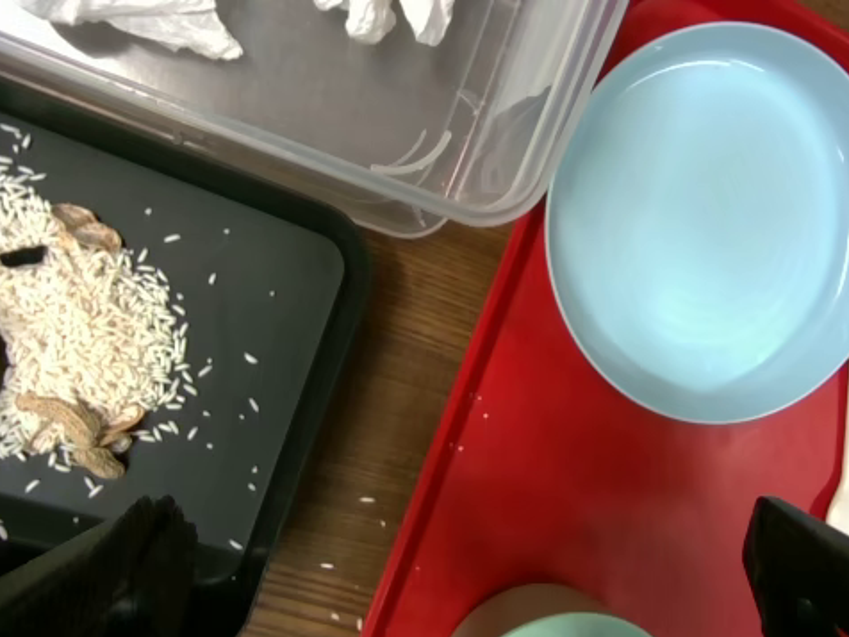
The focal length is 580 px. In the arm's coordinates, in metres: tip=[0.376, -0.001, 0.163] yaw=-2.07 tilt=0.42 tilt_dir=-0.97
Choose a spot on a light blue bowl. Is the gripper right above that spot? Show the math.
Light blue bowl: at (725, 190)
Going straight down, the gripper lands at: (392, 365)
Offset right in the image ≈ 0.163 m
Offset up in the image ≈ 0.085 m
Image right, in the arm's axes = (cos(yaw), sin(yaw)) = (cos(-2.07), sin(-2.07)) = (-0.479, -0.878)
Image up, in the arm's axes = (-sin(yaw), cos(yaw)) = (0.878, -0.479)
Move = offset right × image right + offset up × image up = 0.163 × (-0.479, -0.878) + 0.085 × (0.878, -0.479) = (-0.003, -0.184) m
New position = tip + move = (0.376, -0.001) + (-0.003, -0.184) = (0.373, -0.185) m
Length of the move = √((-0.003)² + (-0.184)²) = 0.184 m
Lined up (within 0.02 m)? 0.184 ≥ 0.02, so no
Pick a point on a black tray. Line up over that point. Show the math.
Black tray: at (293, 250)
Going straight down, the gripper lands at: (392, 365)
Offset right in the image ≈ -0.043 m
Offset up in the image ≈ 0.051 m
Image right, in the arm's axes = (cos(yaw), sin(yaw)) = (cos(-2.07), sin(-2.07)) = (-0.479, -0.878)
Image up, in the arm's axes = (-sin(yaw), cos(yaw)) = (0.878, -0.479)
Move = offset right × image right + offset up × image up = -0.043 × (-0.479, -0.878) + 0.051 × (0.878, -0.479) = (0.065, 0.013) m
New position = tip + move = (0.376, -0.001) + (0.065, 0.013) = (0.441, 0.012) m
Length of the move = √(0.065² + 0.013²) = 0.066 m
Lined up already (within 0.02 m)? 0.066 ≥ 0.02, so no
